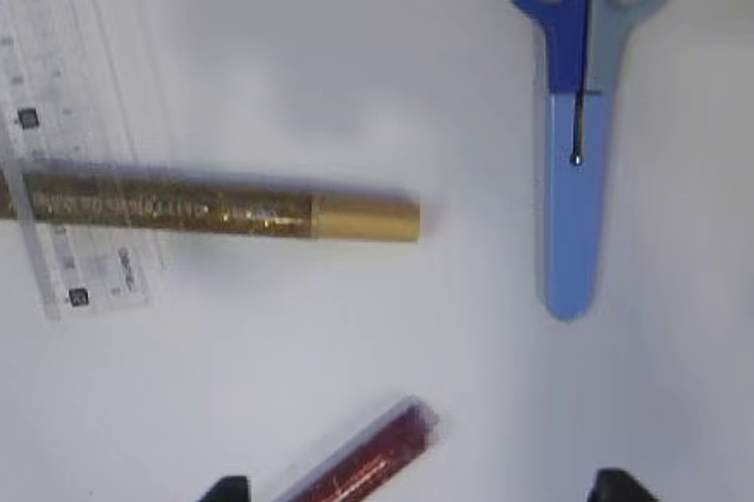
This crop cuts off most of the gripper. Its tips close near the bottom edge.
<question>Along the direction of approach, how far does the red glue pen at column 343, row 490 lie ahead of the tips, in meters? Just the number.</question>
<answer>0.125</answer>
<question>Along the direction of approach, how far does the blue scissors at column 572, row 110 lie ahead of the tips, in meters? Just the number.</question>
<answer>0.155</answer>
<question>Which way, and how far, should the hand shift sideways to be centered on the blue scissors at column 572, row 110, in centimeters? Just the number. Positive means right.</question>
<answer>+5.0</answer>
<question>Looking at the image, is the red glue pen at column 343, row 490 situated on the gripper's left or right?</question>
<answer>left</answer>
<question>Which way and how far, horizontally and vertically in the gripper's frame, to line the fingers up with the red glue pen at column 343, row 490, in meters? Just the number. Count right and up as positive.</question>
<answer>[-0.021, -0.089]</answer>
